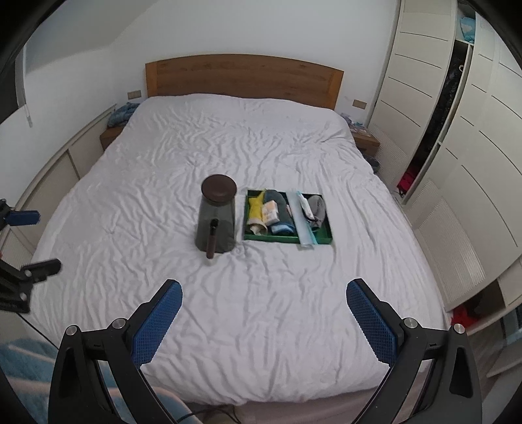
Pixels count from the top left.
### I'd like to know the width of the dark grey jug located at <216, 215>. (in inches) Digits only.
3.9

### The dark grey jug located at <216, 215> and the white bed located at <228, 157>: which of them is farther from the lens?
white bed

### which one is more distant the wooden headboard located at <244, 76> or the green tray located at <323, 235>
wooden headboard

